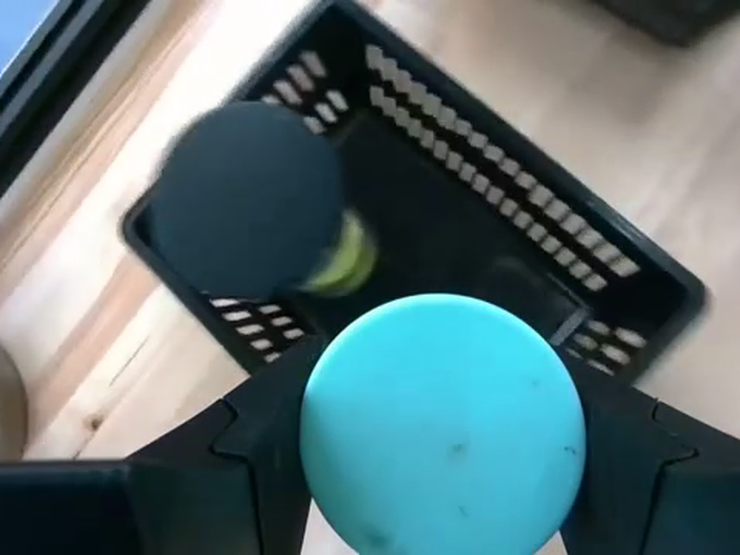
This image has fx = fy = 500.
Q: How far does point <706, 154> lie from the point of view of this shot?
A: 19.2 cm from the camera.
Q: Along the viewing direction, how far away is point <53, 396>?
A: The depth is 23.0 cm.
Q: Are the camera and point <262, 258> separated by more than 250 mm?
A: No
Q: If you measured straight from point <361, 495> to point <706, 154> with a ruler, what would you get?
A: Looks like 19.4 cm.
